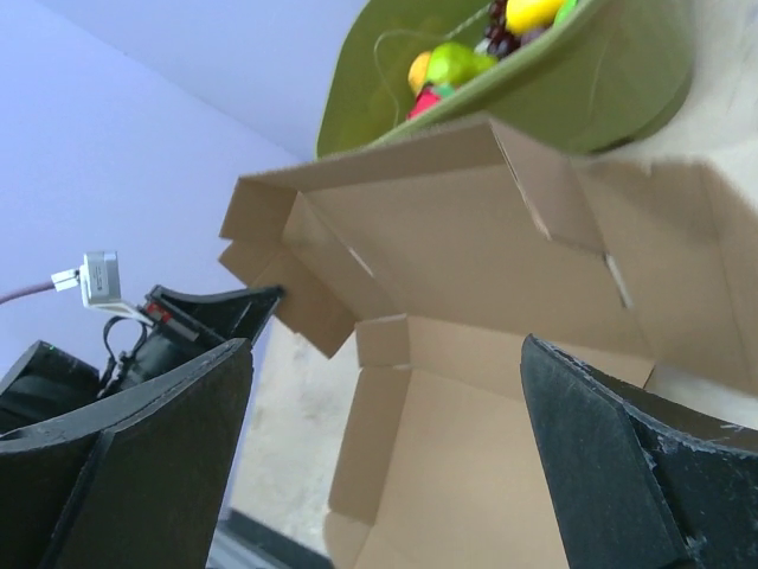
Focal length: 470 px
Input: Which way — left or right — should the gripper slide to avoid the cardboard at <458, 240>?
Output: left
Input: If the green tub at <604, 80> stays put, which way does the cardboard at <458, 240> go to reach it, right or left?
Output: right
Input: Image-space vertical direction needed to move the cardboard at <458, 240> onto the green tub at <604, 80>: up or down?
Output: up
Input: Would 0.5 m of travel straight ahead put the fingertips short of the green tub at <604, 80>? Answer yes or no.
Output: no
